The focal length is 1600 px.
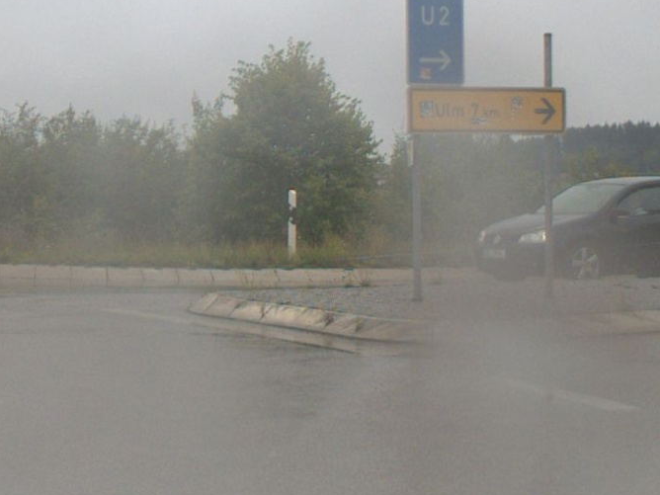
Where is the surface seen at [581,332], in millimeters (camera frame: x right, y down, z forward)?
(2213, 711, 14691)

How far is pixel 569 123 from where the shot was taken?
1664cm

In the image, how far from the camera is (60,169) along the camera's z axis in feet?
119

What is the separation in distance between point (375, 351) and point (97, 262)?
973cm

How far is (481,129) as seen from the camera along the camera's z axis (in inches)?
639

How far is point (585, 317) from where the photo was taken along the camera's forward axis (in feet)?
48.9

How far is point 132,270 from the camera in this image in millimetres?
22454

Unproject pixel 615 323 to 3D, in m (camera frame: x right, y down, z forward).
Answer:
(2.54, 0.64, 14.91)

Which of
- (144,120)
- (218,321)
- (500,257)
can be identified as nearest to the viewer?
(218,321)

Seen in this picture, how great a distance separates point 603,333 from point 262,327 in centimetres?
324

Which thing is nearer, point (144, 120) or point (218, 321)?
point (218, 321)

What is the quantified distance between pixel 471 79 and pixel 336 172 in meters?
15.2

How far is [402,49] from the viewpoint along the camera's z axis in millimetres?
16086

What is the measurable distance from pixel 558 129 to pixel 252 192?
49.3 feet

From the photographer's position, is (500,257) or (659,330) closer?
(659,330)

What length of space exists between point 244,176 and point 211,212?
39.4 inches

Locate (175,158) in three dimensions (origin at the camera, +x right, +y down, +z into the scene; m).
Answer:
(-3.76, -2.06, 38.85)

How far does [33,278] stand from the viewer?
22.0 metres

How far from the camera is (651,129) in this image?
53.4ft

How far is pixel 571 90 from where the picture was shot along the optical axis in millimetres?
16652

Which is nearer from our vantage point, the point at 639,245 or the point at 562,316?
the point at 562,316

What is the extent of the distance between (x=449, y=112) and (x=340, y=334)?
2805mm

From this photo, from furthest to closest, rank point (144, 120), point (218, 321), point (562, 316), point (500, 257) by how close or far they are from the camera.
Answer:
1. point (144, 120)
2. point (500, 257)
3. point (218, 321)
4. point (562, 316)
